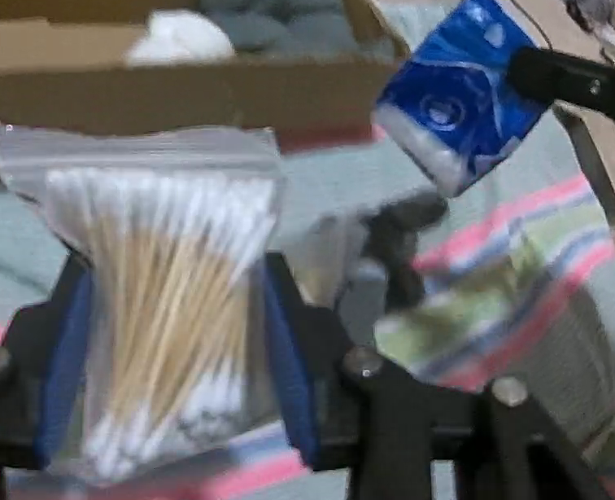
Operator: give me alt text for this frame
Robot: A gripper holds a clear zip bag of cotton swabs above a striped cloth, with a cardboard box behind.
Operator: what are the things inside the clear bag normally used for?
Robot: cleaning small areas or applying makeup
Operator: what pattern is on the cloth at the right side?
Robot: pink, blue and green stripes
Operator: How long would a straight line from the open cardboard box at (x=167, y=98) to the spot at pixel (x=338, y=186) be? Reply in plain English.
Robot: Just about 4.8 inches.
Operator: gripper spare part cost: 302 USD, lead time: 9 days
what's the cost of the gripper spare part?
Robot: The gripper spare part costs 302 USD.
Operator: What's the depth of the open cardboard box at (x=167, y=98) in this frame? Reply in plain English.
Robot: 8.3 inches or so.
